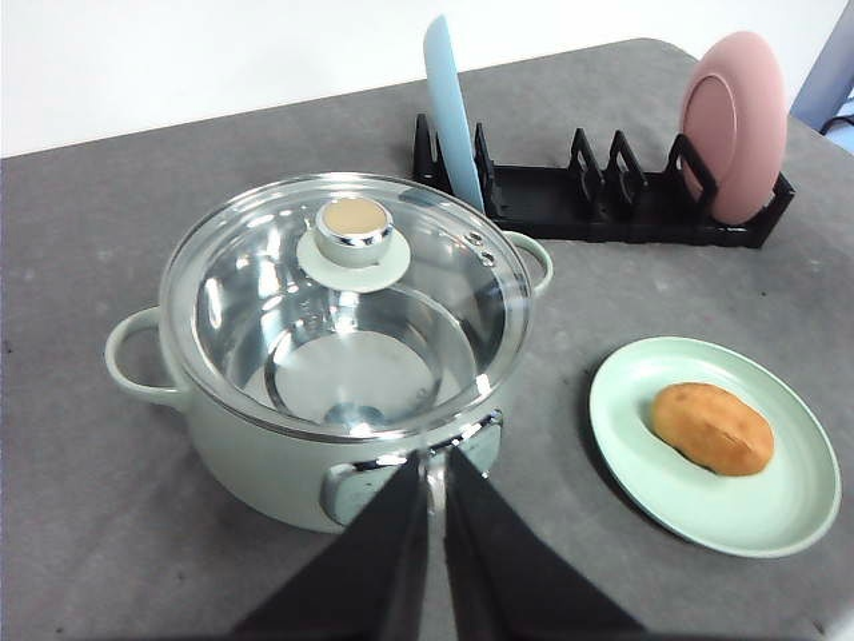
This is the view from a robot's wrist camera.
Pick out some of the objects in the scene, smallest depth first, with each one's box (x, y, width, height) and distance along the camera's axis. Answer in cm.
glass pot lid: [160, 174, 371, 267]; 37.1 cm
bread roll: [651, 383, 123, 92]; 47.5 cm
light green plate: [590, 337, 251, 220]; 48.0 cm
light blue plate: [423, 16, 61, 196]; 55.1 cm
pink plate: [681, 32, 106, 192]; 60.9 cm
black dish rack: [412, 114, 383, 134]; 72.0 cm

